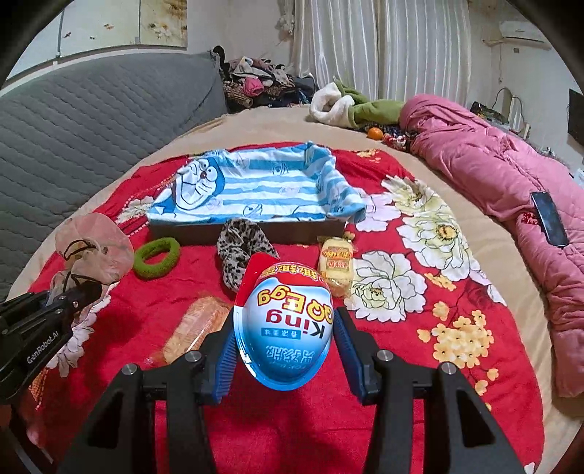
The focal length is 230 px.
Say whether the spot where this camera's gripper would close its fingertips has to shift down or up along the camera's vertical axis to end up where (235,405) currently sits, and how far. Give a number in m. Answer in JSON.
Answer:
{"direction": "down", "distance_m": 0.087}

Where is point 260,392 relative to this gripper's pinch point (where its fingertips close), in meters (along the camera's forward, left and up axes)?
(0.031, 0.026, -0.077)

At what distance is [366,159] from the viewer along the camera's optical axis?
53.4 cm

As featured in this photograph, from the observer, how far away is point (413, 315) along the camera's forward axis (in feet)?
0.69

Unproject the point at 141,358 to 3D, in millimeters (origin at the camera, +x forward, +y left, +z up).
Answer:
(174, 151, -106)

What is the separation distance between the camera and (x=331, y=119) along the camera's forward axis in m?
0.92

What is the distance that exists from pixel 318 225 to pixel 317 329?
0.730 feet

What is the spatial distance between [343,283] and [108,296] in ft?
1.02

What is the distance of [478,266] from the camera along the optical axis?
0.24 metres

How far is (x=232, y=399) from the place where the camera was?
154mm

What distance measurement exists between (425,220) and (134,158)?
1.04 metres

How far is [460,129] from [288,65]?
2.27 meters

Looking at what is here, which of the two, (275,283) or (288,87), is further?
(288,87)

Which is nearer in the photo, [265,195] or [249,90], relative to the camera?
[265,195]

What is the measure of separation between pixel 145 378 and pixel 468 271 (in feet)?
1.17

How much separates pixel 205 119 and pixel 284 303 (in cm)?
155.4

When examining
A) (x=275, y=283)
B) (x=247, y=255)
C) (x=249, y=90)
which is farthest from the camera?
(x=249, y=90)

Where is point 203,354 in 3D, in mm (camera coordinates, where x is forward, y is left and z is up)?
(74, 32, -37)

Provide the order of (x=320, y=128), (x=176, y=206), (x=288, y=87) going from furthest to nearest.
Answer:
1. (x=288, y=87)
2. (x=320, y=128)
3. (x=176, y=206)

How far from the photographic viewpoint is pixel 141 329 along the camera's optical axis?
8.03 inches

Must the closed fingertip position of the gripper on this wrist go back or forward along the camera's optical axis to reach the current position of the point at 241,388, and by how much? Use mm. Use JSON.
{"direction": "forward", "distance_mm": 33}

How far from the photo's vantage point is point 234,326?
3.81 inches

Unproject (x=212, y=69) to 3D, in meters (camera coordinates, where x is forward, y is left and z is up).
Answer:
(1.207, 0.599, 1.438)

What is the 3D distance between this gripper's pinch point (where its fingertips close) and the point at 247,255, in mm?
148

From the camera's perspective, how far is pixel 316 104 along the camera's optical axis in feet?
3.15

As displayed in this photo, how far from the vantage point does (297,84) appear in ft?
5.87
